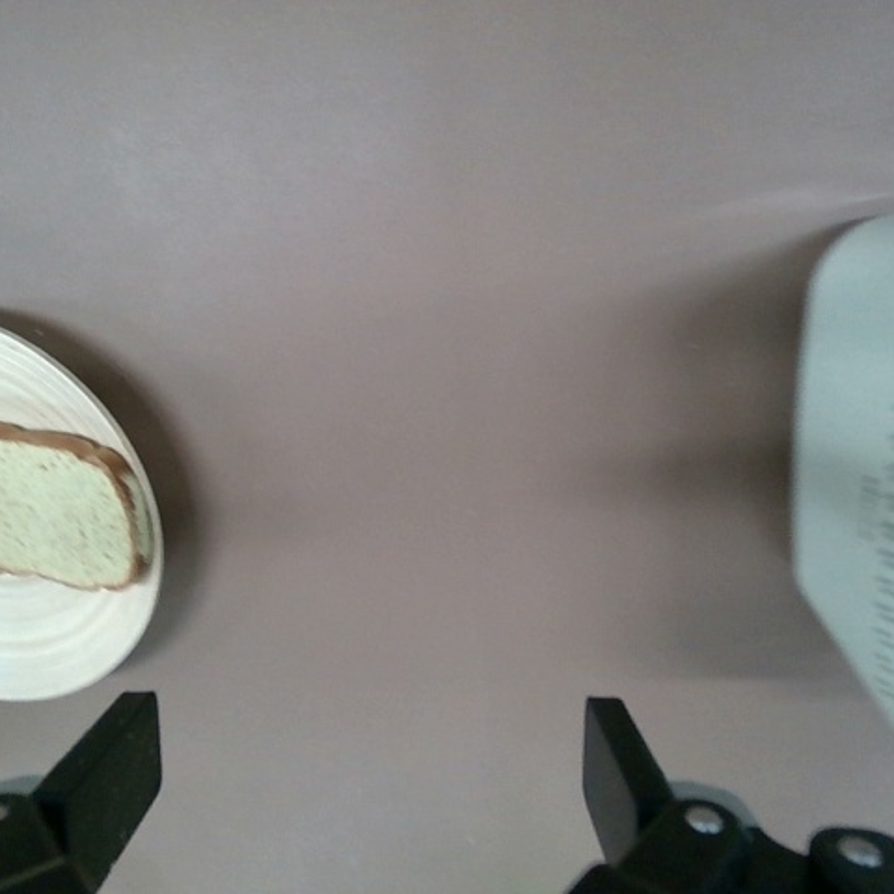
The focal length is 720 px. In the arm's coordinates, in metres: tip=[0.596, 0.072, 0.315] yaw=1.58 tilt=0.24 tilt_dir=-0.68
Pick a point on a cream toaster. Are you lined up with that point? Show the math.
Cream toaster: pixel (876, 503)
Going straight down, the gripper lands at: (479, 399)
Gap right in the image ≈ 0.187 m
Gap up in the image ≈ -0.014 m
Image right, in the arm's axes = (cos(yaw), sin(yaw)) = (cos(1.58), sin(1.58)) = (-0.009, 1.000)
Image up, in the arm's axes = (-sin(yaw), cos(yaw)) = (-1.000, -0.009)
Move = gap right × image right + gap up × image up = 0.187 × (-0.009, 1.000) + (-0.014) × (-1.000, -0.009) = (0.012, 0.187) m
Target = tip + move = (0.596, 0.072) + (0.012, 0.187) = (0.608, 0.259) m
Distance to move = √(0.012² + 0.187²) = 0.187 m
Lined up (within 0.02 m)? 0.187 ≥ 0.02, so no
